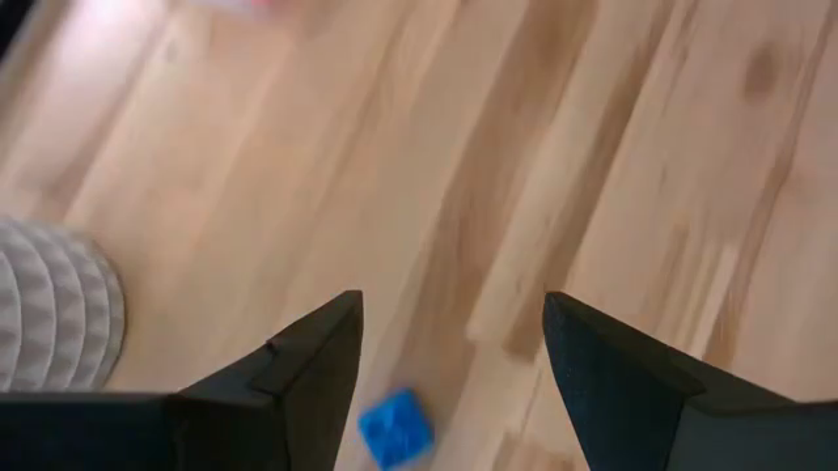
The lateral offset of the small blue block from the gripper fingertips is 1.0 in left.
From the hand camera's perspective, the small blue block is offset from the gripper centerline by 4.5 in down.
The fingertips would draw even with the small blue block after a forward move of 3.2 in.
